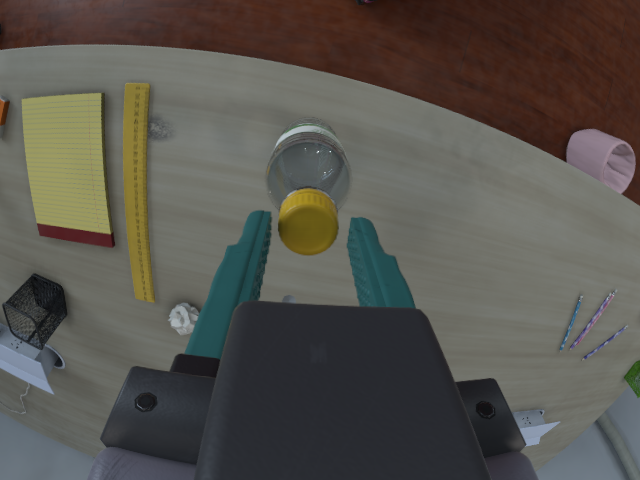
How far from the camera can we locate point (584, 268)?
0.46 meters

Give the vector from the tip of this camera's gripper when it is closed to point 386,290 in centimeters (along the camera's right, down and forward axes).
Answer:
(2.7, 2.3, -5.9)

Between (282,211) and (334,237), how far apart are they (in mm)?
29

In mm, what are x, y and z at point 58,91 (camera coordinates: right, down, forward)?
(-335, -190, 302)

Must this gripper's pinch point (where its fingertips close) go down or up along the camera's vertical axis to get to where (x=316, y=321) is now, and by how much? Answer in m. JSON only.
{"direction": "down", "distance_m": 0.017}

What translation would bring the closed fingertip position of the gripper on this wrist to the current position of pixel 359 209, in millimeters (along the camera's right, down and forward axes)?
(53, -31, 228)

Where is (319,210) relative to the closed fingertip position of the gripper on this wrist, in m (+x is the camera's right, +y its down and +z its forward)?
(0.005, -0.009, -0.008)

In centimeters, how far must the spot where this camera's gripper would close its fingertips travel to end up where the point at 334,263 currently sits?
26.6

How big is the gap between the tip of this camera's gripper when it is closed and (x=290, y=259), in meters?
0.26

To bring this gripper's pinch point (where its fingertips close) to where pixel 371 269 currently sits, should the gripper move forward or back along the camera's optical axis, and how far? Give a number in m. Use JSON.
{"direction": "back", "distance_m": 0.046}

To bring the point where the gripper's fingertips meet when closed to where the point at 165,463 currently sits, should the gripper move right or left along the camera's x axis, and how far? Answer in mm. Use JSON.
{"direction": "left", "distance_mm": 20}

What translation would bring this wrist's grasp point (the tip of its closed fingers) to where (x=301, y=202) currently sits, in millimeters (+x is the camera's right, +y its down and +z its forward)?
(-4, -12, -8)

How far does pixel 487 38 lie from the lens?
91.8 cm

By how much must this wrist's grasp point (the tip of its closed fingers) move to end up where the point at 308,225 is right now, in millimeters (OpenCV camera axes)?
(-1, -2, -4)

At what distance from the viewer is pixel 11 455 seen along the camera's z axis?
0.67m

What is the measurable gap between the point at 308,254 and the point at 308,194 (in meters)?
0.03

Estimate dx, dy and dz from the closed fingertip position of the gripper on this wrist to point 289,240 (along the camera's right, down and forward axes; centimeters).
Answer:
(-1.0, 0.6, 0.0)

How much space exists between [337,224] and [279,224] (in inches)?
1.14

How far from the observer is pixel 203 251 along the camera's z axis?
41.7 centimetres

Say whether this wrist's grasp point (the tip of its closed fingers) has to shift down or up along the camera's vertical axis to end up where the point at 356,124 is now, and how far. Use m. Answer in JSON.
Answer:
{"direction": "up", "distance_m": 0.121}
